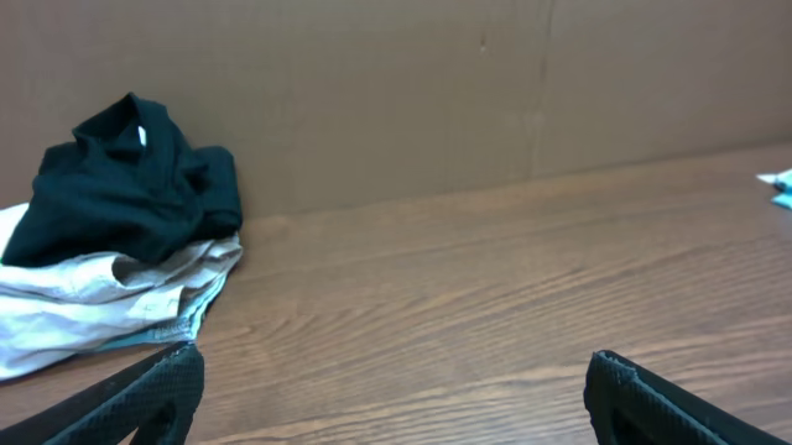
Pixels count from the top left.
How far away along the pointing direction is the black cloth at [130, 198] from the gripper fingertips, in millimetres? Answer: The approach-axis offset between the TCP and the black cloth at [130, 198] is 274 millimetres.
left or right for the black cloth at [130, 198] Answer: To reach the black cloth at [130, 198], the hand has to go left.
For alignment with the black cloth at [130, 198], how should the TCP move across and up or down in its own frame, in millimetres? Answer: The sideways and vertical offset from the gripper's axis to the black cloth at [130, 198] is 249 millimetres to the left and 71 millimetres down.
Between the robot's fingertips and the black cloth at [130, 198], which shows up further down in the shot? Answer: The robot's fingertips are further down in the shot.
